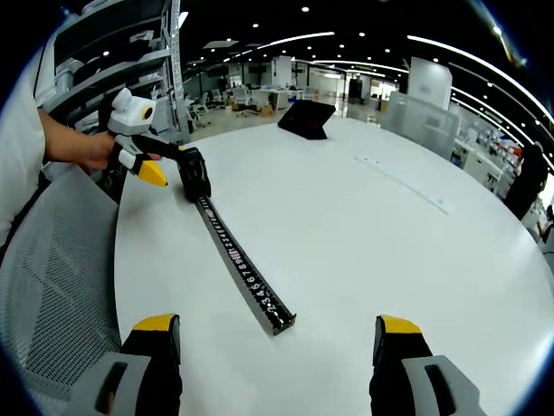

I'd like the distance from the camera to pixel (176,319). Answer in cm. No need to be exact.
8
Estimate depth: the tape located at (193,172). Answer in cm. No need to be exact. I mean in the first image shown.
29
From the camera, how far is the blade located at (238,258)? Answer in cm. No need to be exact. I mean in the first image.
21
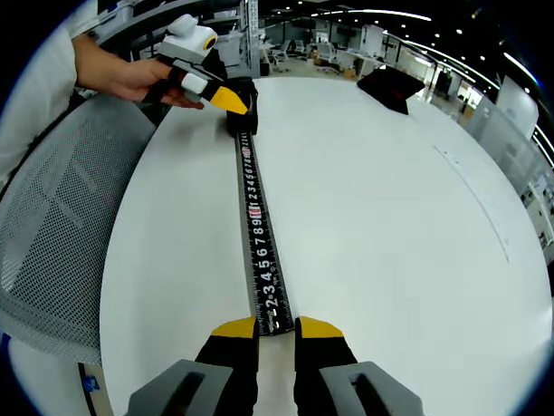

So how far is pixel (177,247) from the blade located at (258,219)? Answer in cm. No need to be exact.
8
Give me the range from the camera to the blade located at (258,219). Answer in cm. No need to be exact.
16
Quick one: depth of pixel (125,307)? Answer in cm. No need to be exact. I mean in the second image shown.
12
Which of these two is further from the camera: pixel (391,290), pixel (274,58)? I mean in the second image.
pixel (274,58)
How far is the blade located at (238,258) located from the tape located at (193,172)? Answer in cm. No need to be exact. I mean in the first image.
17
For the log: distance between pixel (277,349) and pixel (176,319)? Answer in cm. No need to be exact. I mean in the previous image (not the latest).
11
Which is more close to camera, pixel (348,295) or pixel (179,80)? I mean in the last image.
pixel (348,295)
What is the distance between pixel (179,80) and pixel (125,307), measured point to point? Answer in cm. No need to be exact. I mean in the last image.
27
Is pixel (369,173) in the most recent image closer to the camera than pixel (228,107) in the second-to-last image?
yes
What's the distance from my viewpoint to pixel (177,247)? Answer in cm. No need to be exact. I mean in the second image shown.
16
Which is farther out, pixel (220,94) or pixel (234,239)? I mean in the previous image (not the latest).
pixel (220,94)
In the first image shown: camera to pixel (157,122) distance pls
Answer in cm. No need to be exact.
103
